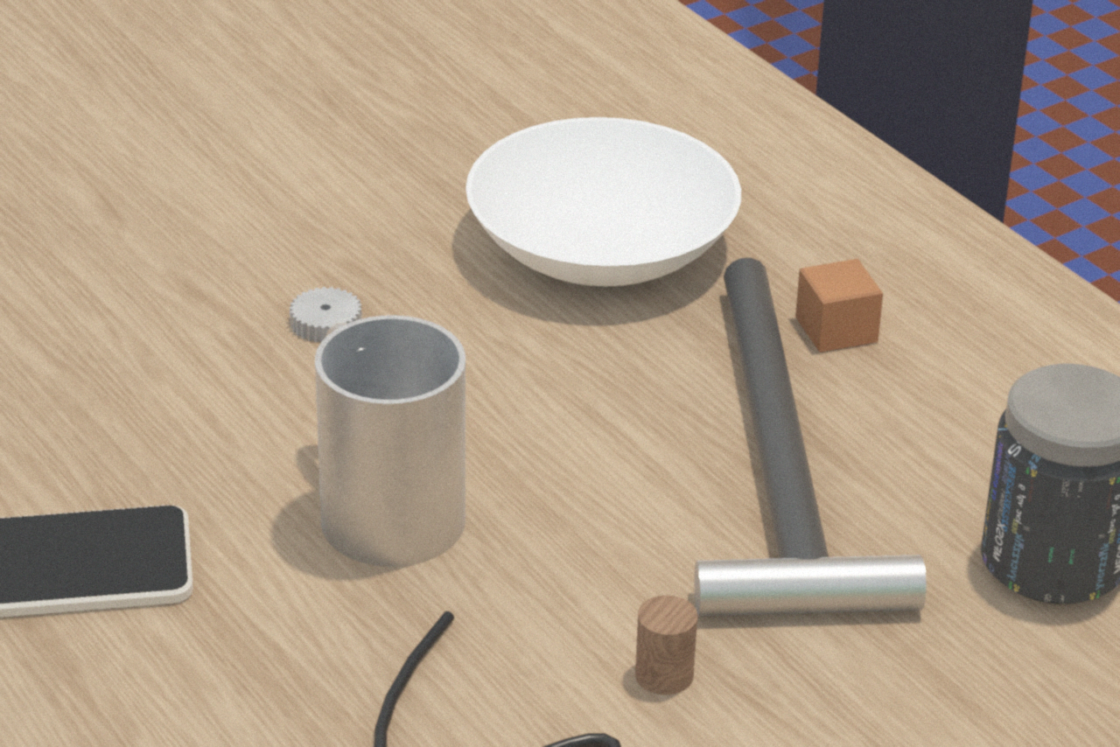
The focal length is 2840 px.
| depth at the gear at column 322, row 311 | 5 feet. |
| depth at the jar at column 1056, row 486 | 4 feet. |
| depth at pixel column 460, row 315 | 5 feet. |
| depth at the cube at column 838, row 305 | 5 feet. |
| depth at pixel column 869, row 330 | 5 feet. |
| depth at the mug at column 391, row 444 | 4 feet. |
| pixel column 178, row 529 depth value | 5 feet. |
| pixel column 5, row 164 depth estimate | 6 feet. |
